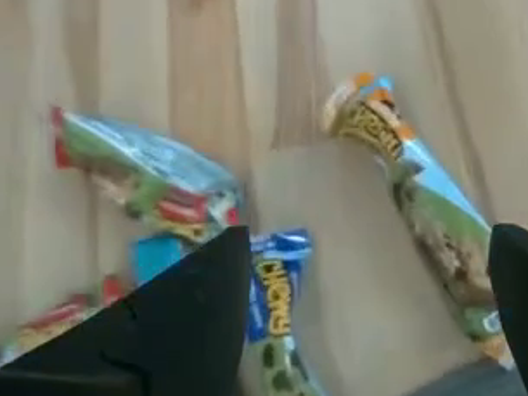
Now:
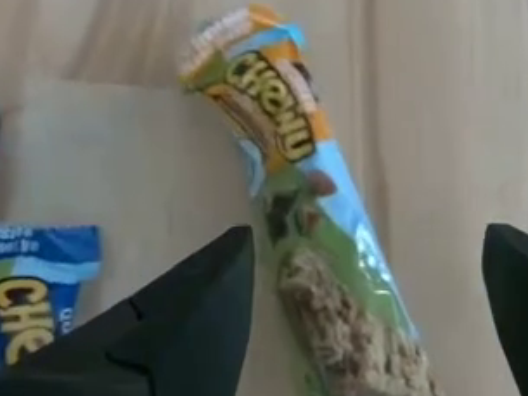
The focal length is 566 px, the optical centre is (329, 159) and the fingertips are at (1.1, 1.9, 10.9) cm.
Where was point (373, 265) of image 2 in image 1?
[463, 208]
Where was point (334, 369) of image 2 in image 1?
[453, 279]
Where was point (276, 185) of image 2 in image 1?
[393, 177]
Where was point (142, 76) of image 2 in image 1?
[312, 136]
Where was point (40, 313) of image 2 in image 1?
[281, 275]
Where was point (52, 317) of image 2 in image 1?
[287, 276]
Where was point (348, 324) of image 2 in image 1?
[454, 249]
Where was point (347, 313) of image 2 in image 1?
[451, 243]
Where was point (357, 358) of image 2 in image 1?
[464, 270]
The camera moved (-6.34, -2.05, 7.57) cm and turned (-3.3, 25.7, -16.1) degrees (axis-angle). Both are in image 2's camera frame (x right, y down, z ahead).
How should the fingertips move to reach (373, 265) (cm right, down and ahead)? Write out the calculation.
Same point in image 1: (463, 208)
Lens distortion: small
Corrected for the turn = (463, 208) rotated by (3.3, -25.7, 16.1) degrees = (194, 174)
Disparity in x = 194 - 373 = -179 px
Pixels from centre = 194 - 329 = -135 px
Depth = (focal length · move right - pixels from centre · move ahead) / disparity = (566 · (-6.34) - (-135) · 7.57) / (-179) = (-3588.44 - (-1021.95)) / (-179) = -2566.49 / (-179) = 14.3 cm
Right of the camera = (x - centre x) · depth / focal length = (373 - 329) · 14.3 / 566 = 1.1 cm
Down from the camera = (y - centre y) · depth / focal length = (265 - 159) · 14.3 / 566 = 2.7 cm
From the fingertips = (right, down, depth) - fingertips = (1.1, 2.7, 14.3) - (1.1, 1.9, 10.9) = (0.0, 0.8, 3.4) cm
Between the fingers? no
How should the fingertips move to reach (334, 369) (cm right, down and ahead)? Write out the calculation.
Same point in image 1: (453, 279)
Lens distortion: small
Corrected for the turn = (453, 279) rotated by (3.3, -25.7, 16.1) degrees = (164, 240)
Disparity in x = 164 - 334 = -170 px
Pixels from centre = 164 - 329 = -165 px
Depth = (focal length · move right - pixels from centre · move ahead) / disparity = (566 · (-6.34) - (-165) · 7.57) / (-170) = (-3588.44 - (-1249.05)) / (-170) = -2339.39 / (-170) = 13.8 cm
Right of the camera = (x - centre x) · depth / focal length = (334 - 329) · 13.8 / 566 = 0.1 cm
Down from the camera = (y - centre y) · depth / focal length = (369 - 159) · 13.8 / 566 = 5.1 cm
From the fingertips = (right, down, depth) - fingertips = (0.1, 5.1, 13.8) - (1.1, 1.9, 10.9) = (-1.0, 3.2, 2.9) cm
Between the fingers? no
